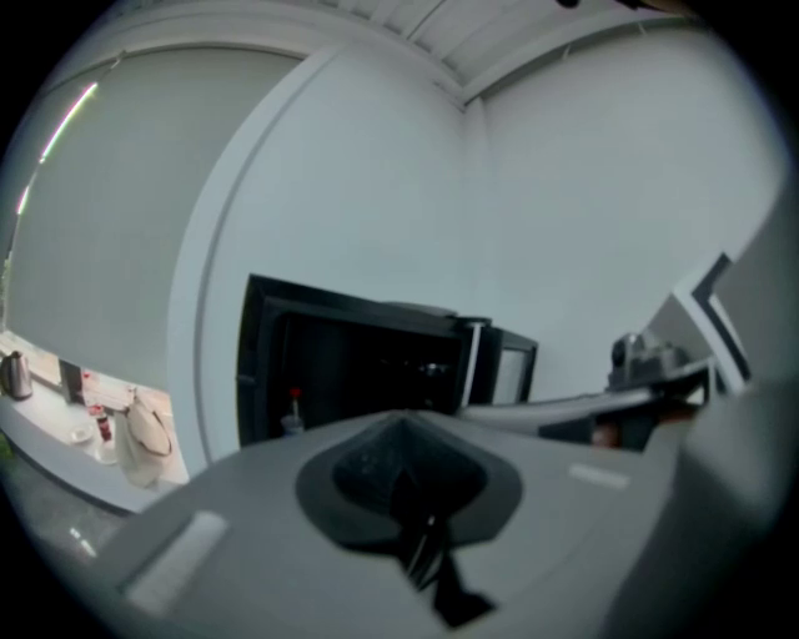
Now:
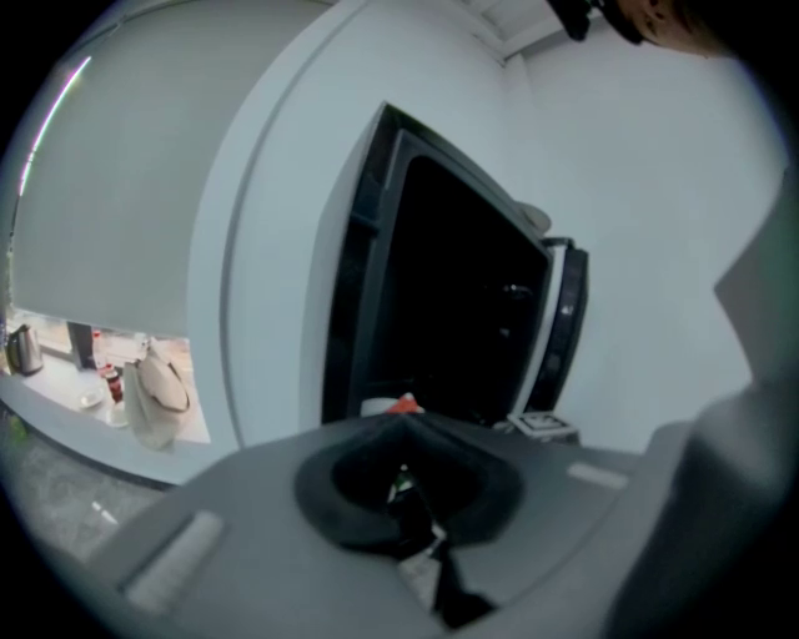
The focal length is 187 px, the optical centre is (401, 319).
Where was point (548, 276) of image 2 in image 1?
[464, 354]
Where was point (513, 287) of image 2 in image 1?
[431, 366]
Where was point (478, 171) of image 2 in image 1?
[349, 301]
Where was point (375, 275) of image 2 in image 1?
[260, 408]
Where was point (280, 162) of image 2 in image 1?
[237, 245]
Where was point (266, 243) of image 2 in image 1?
[228, 320]
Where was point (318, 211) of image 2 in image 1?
hidden
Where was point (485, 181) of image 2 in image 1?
[357, 307]
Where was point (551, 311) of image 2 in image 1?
[468, 386]
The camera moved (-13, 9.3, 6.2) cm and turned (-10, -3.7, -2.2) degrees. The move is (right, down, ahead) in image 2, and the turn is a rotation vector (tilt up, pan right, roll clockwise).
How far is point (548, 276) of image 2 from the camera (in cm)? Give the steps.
Same point in image 1: (464, 354)
Lens distortion: too large to triangulate
Depth by eye ≈ 29.5 cm
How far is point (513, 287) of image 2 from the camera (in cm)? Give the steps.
Same point in image 1: (431, 366)
Lens distortion: too large to triangulate
Depth by eye ≈ 32.0 cm
